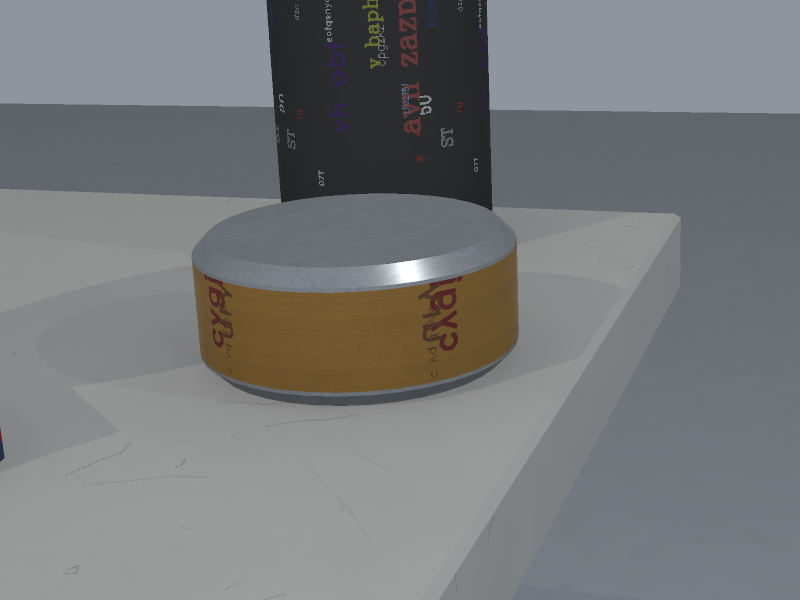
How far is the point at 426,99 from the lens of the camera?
1.436 feet

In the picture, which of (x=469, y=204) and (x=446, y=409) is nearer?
(x=446, y=409)

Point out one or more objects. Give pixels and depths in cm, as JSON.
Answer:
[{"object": "can", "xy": [356, 298], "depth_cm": 32.6}]

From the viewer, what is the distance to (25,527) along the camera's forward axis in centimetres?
28.2

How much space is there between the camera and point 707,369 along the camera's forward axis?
2.36m

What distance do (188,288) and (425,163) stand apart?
85 mm

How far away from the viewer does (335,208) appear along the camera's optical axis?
38.5 cm

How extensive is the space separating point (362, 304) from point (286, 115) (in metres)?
0.14

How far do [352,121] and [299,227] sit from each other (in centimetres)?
8.1

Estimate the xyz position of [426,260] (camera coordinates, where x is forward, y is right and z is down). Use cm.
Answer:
(33.2, 0.6, -0.9)

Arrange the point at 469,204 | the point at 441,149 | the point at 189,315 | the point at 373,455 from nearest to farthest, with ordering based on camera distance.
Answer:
the point at 373,455
the point at 469,204
the point at 189,315
the point at 441,149

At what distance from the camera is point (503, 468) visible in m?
0.30

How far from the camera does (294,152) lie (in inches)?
17.87

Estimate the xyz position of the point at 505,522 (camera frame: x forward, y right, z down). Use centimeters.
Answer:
(29.3, 2.2, 4.7)

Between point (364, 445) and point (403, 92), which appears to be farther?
point (403, 92)

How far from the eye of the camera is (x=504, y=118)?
478.0cm

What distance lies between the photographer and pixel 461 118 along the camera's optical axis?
44.7cm

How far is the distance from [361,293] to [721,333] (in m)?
2.29
